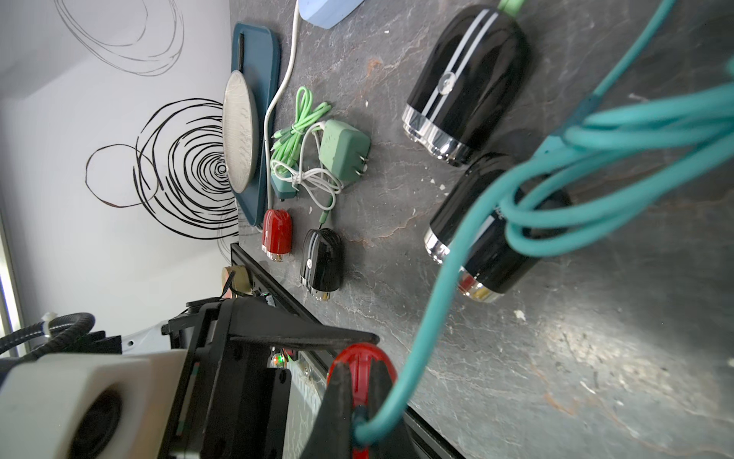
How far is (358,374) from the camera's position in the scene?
0.097m

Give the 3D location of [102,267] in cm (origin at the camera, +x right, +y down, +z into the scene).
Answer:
(-54.5, 7.8, 54.5)

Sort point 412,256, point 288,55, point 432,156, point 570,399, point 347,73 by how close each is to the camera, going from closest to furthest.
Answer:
point 570,399 → point 432,156 → point 412,256 → point 347,73 → point 288,55

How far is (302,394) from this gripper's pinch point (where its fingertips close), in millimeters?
355

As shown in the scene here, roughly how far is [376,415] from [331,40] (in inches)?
12.23

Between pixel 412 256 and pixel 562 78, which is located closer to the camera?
pixel 562 78

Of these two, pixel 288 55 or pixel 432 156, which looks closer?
pixel 432 156

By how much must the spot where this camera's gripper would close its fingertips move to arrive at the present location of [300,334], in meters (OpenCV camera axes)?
(-0.032, 0.002, 0.040)

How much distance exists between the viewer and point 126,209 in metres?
0.553

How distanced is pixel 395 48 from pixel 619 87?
0.486 feet

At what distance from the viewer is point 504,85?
126 millimetres

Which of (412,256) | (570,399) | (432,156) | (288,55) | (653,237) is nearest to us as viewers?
(653,237)

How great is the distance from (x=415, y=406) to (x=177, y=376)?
0.182 m

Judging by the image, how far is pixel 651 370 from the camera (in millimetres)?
110

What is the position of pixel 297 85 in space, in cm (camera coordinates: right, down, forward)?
(-8.2, -17.5, 33.9)

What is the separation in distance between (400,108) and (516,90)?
93 mm

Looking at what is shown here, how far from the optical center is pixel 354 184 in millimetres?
260

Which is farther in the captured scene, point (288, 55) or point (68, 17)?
point (68, 17)

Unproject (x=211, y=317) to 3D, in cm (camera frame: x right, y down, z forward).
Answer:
(-8.7, 4.9, 15.2)

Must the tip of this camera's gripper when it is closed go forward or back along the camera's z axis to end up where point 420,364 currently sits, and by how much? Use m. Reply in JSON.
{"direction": "back", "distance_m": 0.029}

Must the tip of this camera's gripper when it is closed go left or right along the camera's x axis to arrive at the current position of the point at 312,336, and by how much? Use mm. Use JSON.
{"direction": "left", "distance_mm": 25}

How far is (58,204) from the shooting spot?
19.30 inches

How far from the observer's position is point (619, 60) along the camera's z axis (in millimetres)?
110

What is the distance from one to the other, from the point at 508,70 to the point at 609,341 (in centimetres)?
12.9

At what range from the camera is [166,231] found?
1.976ft

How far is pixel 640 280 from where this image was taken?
11.1 centimetres

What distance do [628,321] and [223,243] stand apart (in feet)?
2.444
